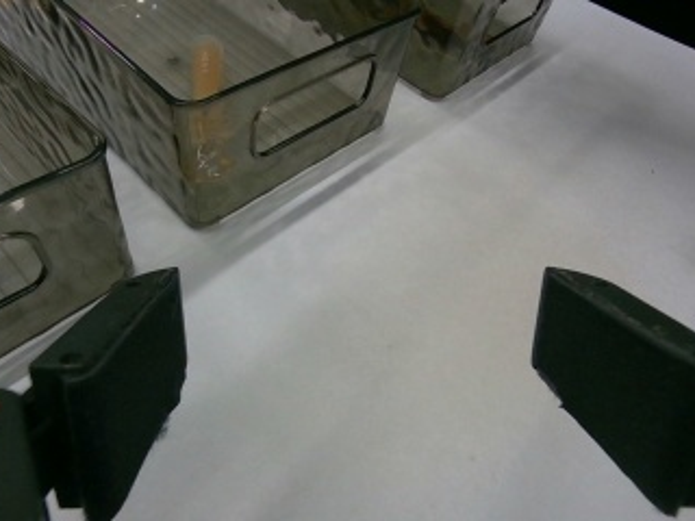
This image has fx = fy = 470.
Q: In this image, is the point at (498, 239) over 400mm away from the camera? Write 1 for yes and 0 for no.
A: 0
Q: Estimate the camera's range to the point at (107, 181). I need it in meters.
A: Roughly 0.163m from the viewpoint.
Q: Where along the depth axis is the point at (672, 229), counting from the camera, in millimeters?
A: About 297mm from the camera.
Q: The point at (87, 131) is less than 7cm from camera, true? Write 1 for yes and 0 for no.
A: 0
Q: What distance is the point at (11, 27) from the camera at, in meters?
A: 0.265m or so.
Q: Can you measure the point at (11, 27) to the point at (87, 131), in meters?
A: approx 0.176m
